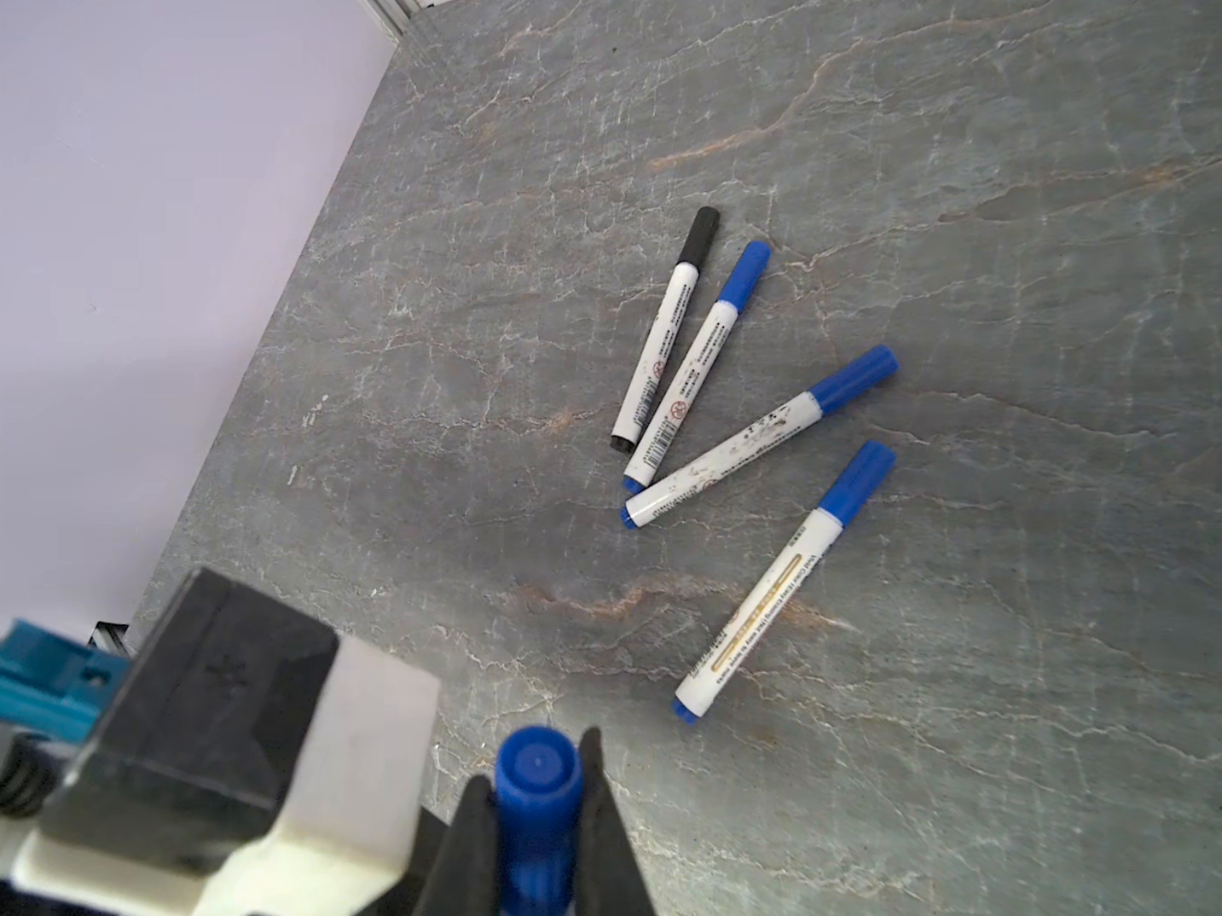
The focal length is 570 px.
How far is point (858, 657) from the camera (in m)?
0.23
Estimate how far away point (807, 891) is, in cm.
21.8
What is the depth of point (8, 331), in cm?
50.0
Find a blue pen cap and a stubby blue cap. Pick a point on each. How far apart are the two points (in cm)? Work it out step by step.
Blue pen cap: at (871, 465), depth ≈ 23.9 cm
Stubby blue cap: at (739, 287), depth ≈ 29.5 cm
Gap in the image plane ≈ 9.3 cm
Depth gap = 29.5 - 23.9 = 5.6 cm
Straight-line distance = √(gap in the image plane² + depth gap²) = √(9.3² + 5.6²) = 10.9 cm
